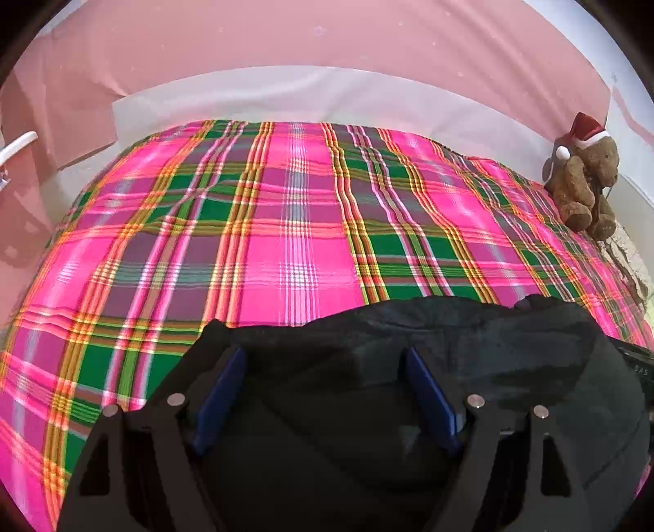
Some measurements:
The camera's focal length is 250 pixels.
Of the spot at pixel column 115, row 192 and the spot at pixel column 367, row 425, the camera is farther from the spot at pixel column 115, row 192.
Out of the spot at pixel column 400, row 195 and the spot at pixel column 322, row 456, the one further from the camera is the spot at pixel column 400, row 195.
Looking at the spot at pixel column 157, row 347 and the spot at pixel column 266, row 201, the one further back is the spot at pixel column 266, row 201.
The spot at pixel column 259, row 228 appears at a camera distance of 25.8cm.
